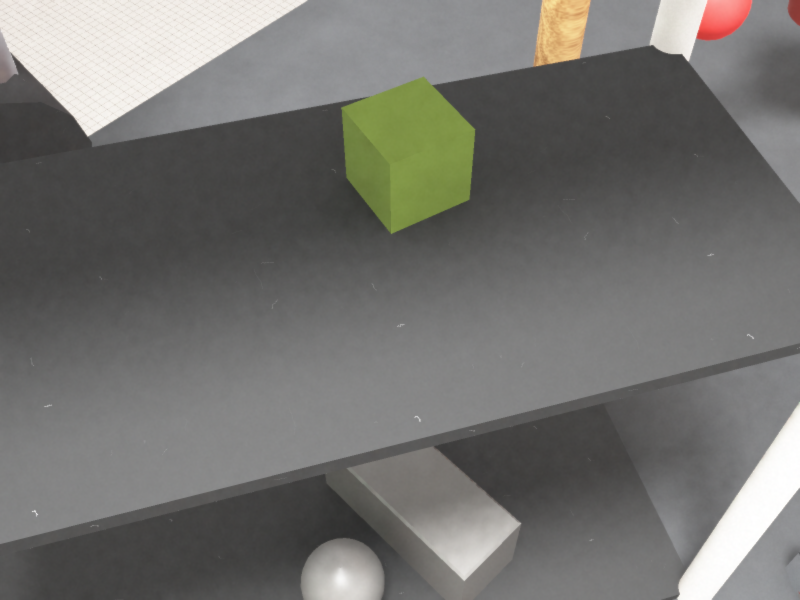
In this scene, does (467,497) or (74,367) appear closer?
(74,367)

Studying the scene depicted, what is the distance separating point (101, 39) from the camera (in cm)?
219.9

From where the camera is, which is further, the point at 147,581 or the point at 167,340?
the point at 147,581

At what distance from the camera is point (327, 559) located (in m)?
0.434

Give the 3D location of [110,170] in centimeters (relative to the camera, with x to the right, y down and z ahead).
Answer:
(-10.6, -4.8, 32.2)

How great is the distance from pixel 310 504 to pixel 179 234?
0.786ft

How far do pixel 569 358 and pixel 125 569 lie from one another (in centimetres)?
31.3

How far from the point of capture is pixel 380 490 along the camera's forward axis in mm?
448

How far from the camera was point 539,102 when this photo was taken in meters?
0.345

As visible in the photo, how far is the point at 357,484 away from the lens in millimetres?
460

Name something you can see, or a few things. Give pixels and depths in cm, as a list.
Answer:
- cube (408,153): 28.0 cm
- block (432,519): 43.8 cm

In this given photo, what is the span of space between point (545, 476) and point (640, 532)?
0.196 feet

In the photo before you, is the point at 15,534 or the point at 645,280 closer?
the point at 15,534

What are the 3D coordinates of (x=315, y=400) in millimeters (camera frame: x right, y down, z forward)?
(-25, 30, 261)

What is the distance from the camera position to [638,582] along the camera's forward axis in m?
0.468

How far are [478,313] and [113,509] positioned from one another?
0.404ft

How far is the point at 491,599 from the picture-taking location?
18.22 inches

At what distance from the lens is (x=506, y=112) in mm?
342
